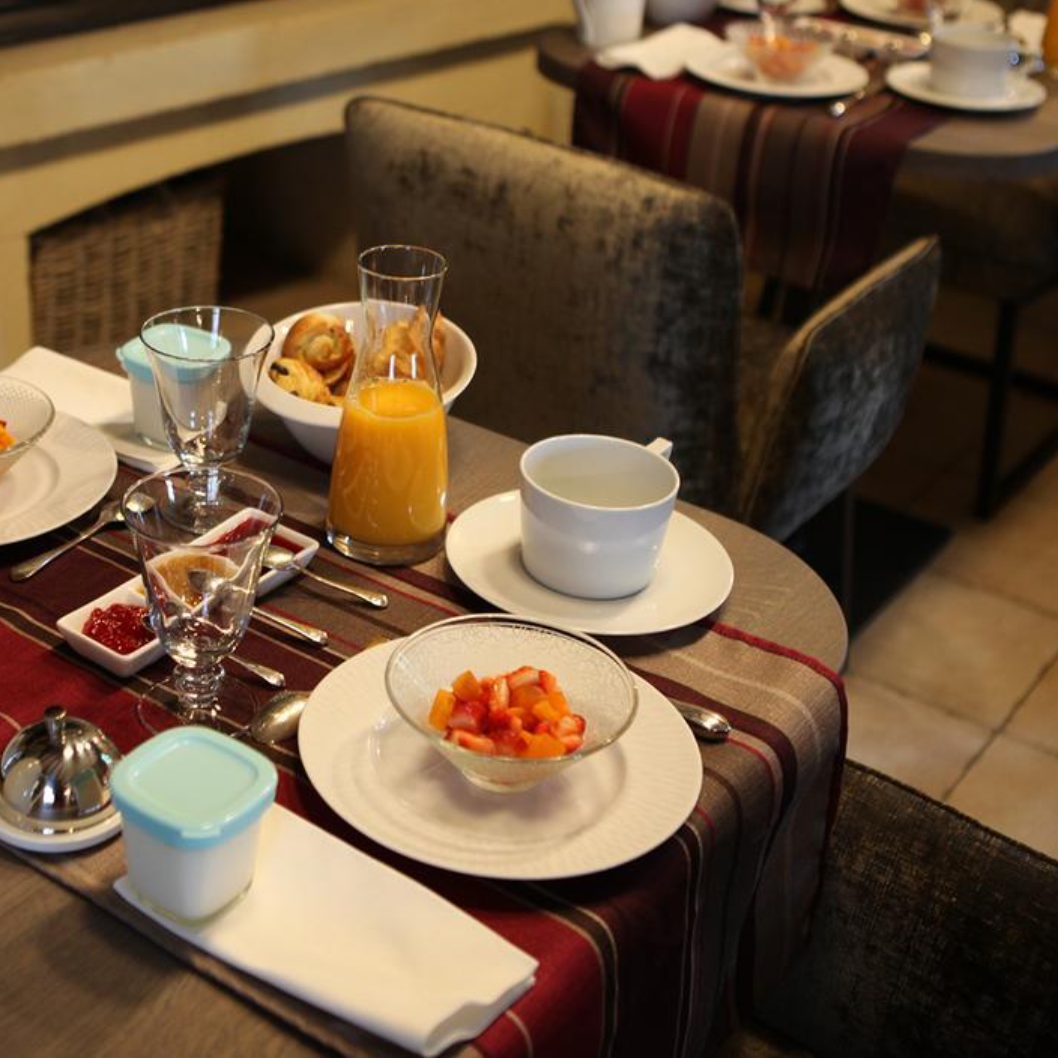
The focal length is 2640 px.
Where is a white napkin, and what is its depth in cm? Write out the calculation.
Pixel: (361, 940)
Endpoints: (122, 878), (514, 1001)
Size in pixels = √((514 - 122)² + (1001 - 878)²) = 411 px
True size ≈ 20.9 cm
Depth = focal length × true size / size in pixels = 2640 × 20.9 / 411 = 134.2 cm
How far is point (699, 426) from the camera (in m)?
2.135
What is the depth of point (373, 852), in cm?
141.5
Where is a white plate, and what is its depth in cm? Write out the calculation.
Pixel: (495, 822)
Endpoints: (302, 761), (687, 813)
Size in pixels = √((687 - 302)² + (813 - 761)²) = 388 px
True size ≈ 21.2 cm
Depth = focal length × true size / size in pixels = 2640 × 21.2 / 388 = 144.2 cm
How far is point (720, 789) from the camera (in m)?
1.457
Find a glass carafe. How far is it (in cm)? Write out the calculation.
Pixel: (392, 418)
Endpoints: (385, 559), (405, 248)
Size in pixels = √((405 - 385)² + (559 - 248)²) = 312 px
True size ≈ 19.8 cm
Depth = focal length × true size / size in pixels = 2640 × 19.8 / 312 = 167.5 cm
